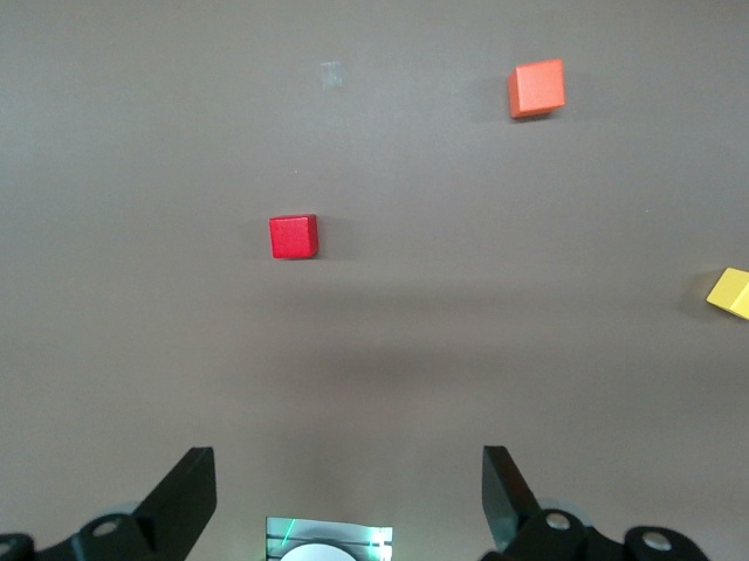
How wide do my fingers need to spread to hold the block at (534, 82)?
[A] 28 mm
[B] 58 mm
[B] 58 mm
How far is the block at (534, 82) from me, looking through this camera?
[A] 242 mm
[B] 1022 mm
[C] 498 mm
[C] 498 mm
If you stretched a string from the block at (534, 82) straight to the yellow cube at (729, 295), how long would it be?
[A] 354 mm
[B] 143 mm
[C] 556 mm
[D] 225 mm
[A] 354 mm
